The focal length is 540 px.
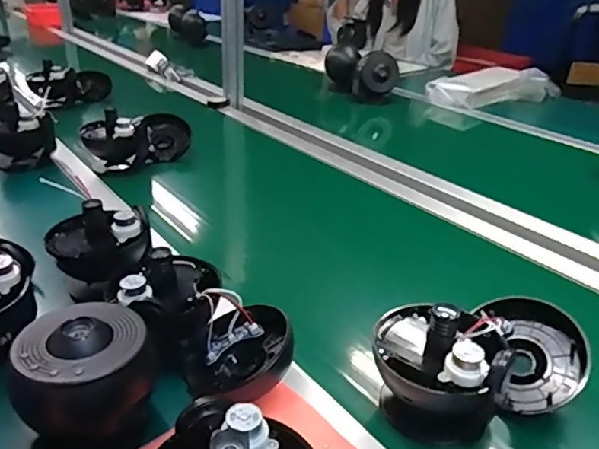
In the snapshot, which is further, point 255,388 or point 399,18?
point 399,18

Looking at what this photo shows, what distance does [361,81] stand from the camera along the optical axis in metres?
1.403

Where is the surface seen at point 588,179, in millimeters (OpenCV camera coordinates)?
(572, -88, 1088)

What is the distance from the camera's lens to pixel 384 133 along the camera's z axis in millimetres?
1459

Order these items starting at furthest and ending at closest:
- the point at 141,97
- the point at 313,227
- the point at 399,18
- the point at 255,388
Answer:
the point at 399,18
the point at 141,97
the point at 313,227
the point at 255,388

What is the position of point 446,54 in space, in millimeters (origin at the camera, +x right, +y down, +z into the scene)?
(531, -617, 1981)

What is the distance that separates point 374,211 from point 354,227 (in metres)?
0.071

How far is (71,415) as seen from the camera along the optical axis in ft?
1.309

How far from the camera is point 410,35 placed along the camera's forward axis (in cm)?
198.9

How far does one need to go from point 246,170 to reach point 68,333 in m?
1.075

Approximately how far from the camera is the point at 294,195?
1479 millimetres

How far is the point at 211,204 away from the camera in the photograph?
59.88 inches

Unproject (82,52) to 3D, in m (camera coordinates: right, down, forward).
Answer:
(-0.895, -0.706, 2.194)

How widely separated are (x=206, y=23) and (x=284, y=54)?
40.0cm

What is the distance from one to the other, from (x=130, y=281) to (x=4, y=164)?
2.148 ft

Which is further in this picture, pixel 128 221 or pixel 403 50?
pixel 403 50

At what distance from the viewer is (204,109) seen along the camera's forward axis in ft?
4.437

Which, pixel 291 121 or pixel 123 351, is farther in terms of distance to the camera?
pixel 291 121

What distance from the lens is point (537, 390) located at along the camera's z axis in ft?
1.688

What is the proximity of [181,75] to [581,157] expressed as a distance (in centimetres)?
106.2

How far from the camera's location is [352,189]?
1426mm

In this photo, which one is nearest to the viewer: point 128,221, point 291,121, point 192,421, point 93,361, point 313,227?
point 192,421

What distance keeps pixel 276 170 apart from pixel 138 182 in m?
0.497
